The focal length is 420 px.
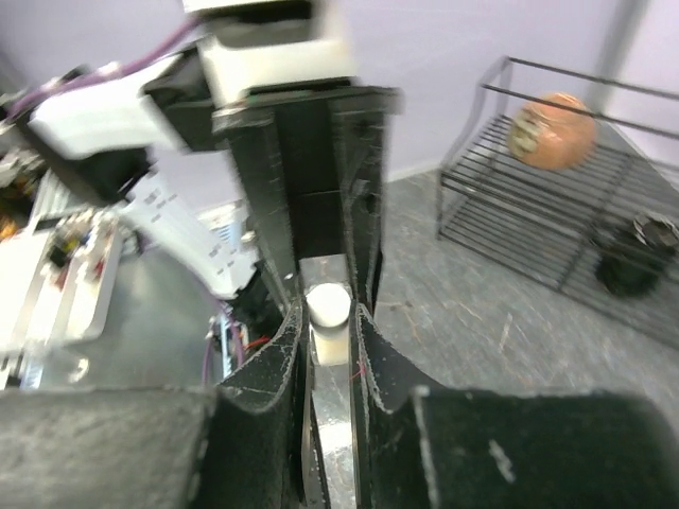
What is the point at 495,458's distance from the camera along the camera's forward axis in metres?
0.03

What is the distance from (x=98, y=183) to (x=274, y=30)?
37.2cm

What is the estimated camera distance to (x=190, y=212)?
53.3 centimetres

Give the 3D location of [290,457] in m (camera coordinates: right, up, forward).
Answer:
(-0.008, -0.033, 0.068)

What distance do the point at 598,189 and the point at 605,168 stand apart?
6.2 centimetres

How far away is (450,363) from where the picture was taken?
0.63 m

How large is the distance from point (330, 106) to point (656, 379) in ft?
2.07

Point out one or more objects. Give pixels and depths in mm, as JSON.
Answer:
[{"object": "cap", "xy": [327, 305], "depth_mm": 151}]

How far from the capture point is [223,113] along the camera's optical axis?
17.1 centimetres

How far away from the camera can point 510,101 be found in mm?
850

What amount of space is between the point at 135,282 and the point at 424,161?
25.79 inches

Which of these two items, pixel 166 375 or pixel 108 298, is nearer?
pixel 166 375

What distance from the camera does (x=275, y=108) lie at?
0.17m

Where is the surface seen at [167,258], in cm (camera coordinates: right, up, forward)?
(-35.1, -0.6, 85.2)

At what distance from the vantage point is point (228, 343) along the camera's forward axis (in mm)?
713

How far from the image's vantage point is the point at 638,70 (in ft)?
2.54

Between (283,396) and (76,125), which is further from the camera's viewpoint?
(76,125)

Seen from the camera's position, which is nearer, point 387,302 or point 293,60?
point 293,60
